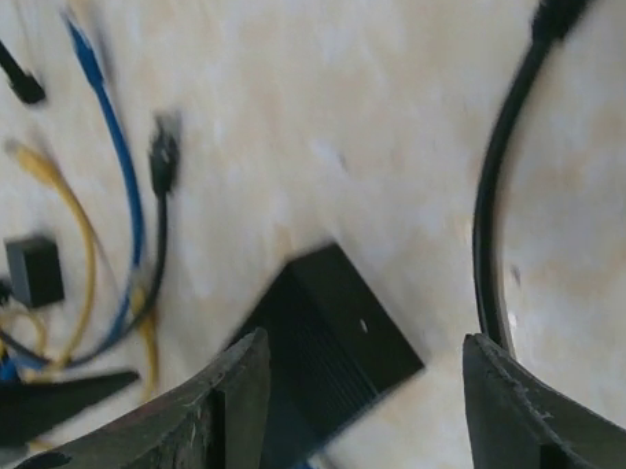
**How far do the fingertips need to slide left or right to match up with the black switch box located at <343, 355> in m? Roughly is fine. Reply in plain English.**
Estimate: 0.01 m left.

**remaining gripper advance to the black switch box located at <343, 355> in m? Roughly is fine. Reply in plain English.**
0.04 m or so.

